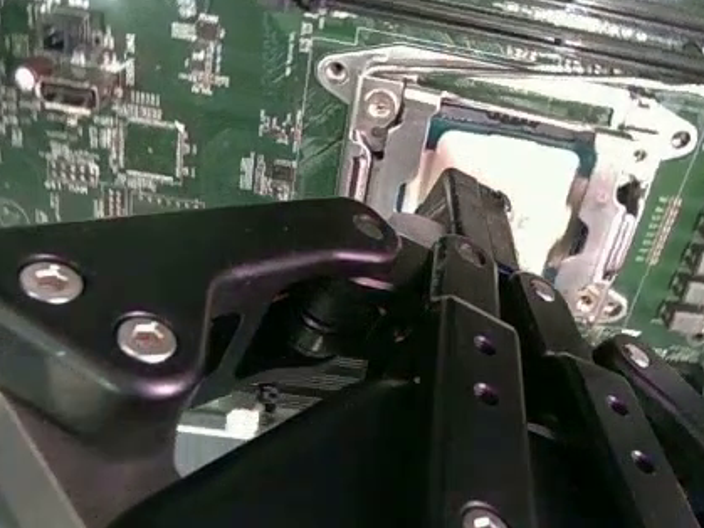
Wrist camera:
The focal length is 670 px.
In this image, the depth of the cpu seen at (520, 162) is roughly 17.1 centimetres.
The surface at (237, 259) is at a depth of 9.1 centimetres.
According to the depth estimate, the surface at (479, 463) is 7.0 centimetres from the camera.
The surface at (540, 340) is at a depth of 10.8 centimetres.
